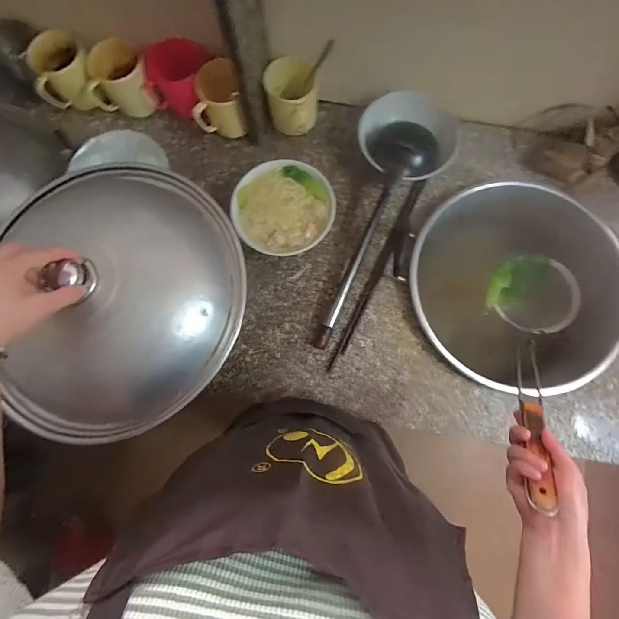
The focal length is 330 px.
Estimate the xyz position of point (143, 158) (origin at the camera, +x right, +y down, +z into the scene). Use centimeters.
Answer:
(-31.1, -28.2, 61.3)

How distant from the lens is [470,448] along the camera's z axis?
66.2 cm

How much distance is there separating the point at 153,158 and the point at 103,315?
356 mm

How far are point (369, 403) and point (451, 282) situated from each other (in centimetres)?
32.7

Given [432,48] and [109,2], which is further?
[109,2]

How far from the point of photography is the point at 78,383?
43.5cm

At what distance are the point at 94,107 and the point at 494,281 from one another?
0.853m

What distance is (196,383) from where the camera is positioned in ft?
1.445

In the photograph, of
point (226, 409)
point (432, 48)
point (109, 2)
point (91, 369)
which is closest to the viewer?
point (91, 369)

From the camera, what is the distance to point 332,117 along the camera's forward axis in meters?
0.703

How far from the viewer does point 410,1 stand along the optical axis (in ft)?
1.975

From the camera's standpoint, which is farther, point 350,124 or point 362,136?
point 350,124

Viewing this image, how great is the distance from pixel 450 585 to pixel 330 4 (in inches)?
32.62

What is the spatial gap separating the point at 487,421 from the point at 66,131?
0.956 meters

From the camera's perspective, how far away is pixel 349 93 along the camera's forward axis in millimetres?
695

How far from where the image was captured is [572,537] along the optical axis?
0.337 meters

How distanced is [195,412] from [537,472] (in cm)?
50.2

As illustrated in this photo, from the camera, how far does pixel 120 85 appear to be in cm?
63.4

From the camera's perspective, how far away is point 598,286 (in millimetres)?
584

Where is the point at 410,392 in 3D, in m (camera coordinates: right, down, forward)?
(0.181, 0.150, 0.591)

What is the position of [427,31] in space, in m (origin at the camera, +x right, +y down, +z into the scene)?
(0.227, -0.534, 0.631)

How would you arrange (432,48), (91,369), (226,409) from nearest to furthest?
(91,369) → (226,409) → (432,48)
